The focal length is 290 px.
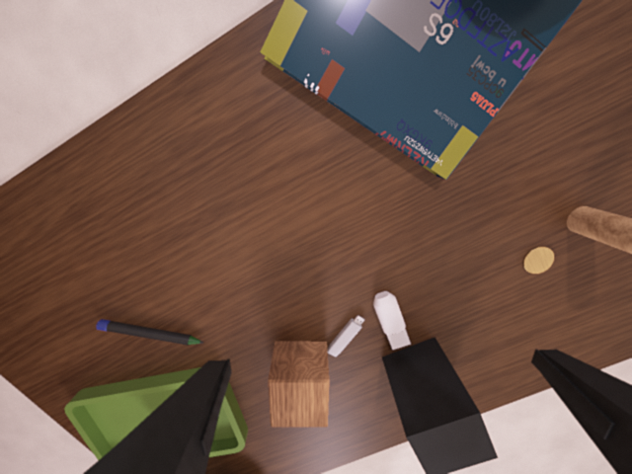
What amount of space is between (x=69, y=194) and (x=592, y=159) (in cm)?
39.2

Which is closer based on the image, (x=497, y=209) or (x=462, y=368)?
(x=497, y=209)

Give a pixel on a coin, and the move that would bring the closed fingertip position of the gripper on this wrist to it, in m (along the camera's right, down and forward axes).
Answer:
(538,260), offset (0.161, -0.022, 0.142)

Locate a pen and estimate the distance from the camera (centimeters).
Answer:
[146, 332], 25.3 centimeters

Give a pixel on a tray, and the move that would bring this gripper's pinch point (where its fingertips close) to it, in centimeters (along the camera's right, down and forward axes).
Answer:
(131, 411), offset (-20.7, 13.4, 19.4)

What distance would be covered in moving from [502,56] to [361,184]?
0.373ft

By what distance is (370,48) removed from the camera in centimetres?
17.5

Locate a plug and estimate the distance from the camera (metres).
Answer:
(346, 336), 0.258 metres

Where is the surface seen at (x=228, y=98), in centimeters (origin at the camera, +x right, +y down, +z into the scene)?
(-6.0, -9.5, 19.8)

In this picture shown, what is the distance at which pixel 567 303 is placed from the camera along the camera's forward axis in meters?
0.256

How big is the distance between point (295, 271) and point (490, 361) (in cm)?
20.8

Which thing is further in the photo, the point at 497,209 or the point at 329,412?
the point at 329,412

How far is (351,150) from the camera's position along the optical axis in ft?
0.690

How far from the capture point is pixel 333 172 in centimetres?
21.5

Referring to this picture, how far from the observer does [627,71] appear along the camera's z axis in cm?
19.5

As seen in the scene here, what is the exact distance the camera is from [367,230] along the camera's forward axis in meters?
0.231

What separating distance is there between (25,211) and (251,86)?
20.1 centimetres

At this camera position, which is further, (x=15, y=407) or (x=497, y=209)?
(x=15, y=407)

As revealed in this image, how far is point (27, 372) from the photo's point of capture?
277mm

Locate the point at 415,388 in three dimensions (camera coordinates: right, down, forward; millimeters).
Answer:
(79, 121, 230)

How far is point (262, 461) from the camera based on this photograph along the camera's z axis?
0.321 m

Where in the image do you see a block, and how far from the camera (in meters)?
[299,384], 0.223 meters
